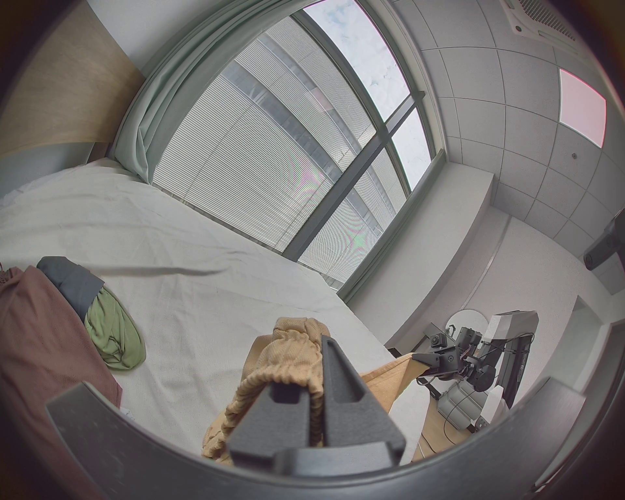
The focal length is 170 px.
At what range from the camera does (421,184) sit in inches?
79.09

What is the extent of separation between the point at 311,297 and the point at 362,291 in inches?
52.61

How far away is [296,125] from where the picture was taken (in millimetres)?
1078

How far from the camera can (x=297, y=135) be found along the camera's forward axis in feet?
3.69

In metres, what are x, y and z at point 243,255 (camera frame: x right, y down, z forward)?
(-0.378, 0.028, 0.894)

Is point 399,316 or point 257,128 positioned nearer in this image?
point 257,128

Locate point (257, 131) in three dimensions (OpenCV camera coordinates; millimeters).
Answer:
(-366, -804, 965)

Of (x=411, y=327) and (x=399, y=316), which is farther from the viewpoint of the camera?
(x=411, y=327)

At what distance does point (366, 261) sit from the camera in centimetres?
210.0

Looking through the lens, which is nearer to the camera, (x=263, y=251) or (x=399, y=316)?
(x=263, y=251)

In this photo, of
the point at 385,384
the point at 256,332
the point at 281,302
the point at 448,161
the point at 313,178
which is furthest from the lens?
the point at 448,161

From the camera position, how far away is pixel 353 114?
1268mm

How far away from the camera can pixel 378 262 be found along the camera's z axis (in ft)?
6.94

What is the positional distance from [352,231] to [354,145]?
904 millimetres

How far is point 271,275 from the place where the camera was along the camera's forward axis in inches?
36.51

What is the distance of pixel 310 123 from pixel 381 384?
151.5 cm

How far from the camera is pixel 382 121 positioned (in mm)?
1402

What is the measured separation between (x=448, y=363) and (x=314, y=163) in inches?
57.97

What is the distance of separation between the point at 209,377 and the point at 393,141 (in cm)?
226.8

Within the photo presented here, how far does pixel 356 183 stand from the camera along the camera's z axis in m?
1.58

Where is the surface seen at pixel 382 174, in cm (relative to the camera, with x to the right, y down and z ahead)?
(79.4, -85.3, 171.9)

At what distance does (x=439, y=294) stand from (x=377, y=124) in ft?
7.85

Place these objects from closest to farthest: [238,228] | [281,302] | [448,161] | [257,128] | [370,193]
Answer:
[281,302] → [257,128] → [238,228] → [370,193] → [448,161]
